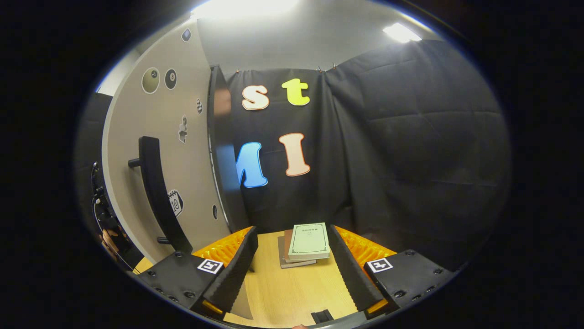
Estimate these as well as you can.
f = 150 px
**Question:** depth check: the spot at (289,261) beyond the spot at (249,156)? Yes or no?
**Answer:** no

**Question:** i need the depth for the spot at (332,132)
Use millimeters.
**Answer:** 890 mm

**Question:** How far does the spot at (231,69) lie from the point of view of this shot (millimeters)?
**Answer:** 821 mm

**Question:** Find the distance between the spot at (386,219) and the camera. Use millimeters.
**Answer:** 651 mm

